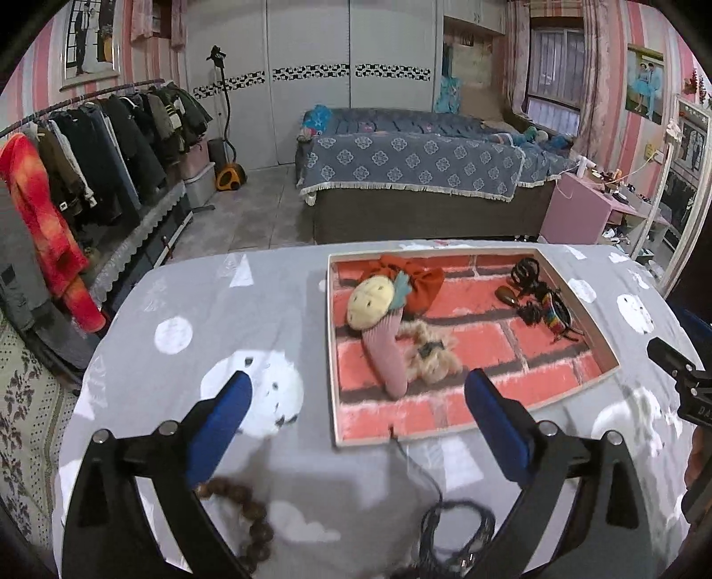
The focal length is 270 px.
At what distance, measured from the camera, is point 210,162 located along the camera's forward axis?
8.005 feet

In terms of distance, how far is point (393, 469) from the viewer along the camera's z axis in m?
0.195

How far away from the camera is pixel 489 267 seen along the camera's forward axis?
38.5cm

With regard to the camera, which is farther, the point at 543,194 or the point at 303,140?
the point at 303,140

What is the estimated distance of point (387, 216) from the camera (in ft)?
5.129

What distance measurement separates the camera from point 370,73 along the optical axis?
2427mm

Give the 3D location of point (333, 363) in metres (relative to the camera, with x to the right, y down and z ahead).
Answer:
(-0.021, 0.065, 0.245)

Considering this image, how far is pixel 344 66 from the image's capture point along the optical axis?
2.338 m

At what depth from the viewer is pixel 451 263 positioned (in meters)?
0.381

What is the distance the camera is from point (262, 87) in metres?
2.371

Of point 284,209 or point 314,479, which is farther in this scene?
point 284,209

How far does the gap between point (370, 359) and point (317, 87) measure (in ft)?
10.892

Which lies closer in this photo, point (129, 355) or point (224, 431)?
point (224, 431)

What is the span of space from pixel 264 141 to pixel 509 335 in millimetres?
3423

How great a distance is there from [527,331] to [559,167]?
1.839 meters

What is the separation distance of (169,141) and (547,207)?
2787mm

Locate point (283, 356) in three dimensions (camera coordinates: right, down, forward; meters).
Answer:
(-0.077, 0.067, 0.277)
